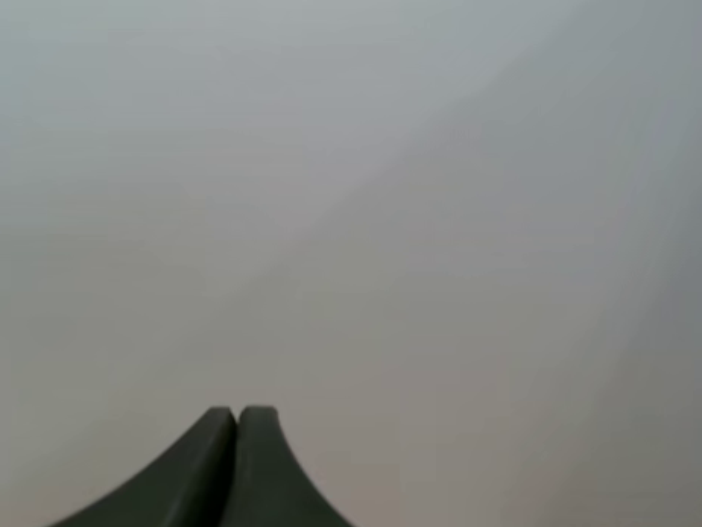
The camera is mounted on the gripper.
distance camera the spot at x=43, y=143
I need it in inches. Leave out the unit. 15.9
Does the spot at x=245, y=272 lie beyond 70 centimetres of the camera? Nope
